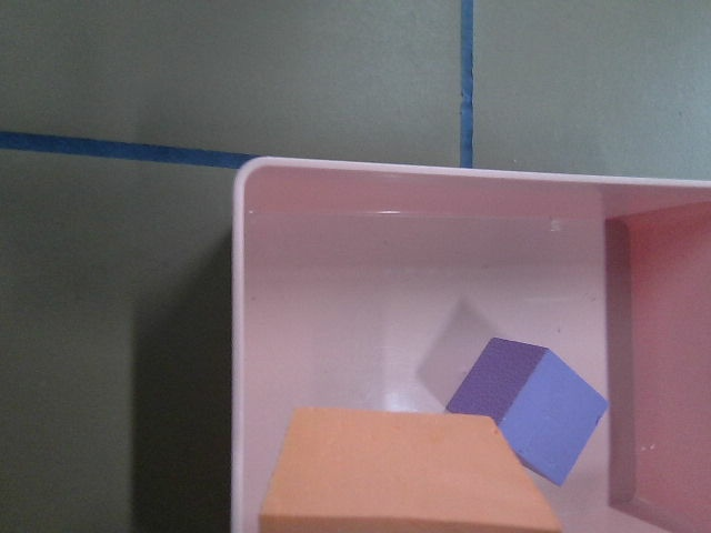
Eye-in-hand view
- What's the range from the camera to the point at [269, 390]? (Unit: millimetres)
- About 324 millimetres
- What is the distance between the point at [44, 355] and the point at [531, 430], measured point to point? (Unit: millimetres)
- About 285 millimetres
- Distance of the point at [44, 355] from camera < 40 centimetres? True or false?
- True
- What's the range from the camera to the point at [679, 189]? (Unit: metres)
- About 0.305 metres
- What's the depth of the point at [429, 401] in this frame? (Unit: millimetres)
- About 357 millimetres
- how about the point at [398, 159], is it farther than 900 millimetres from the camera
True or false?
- False
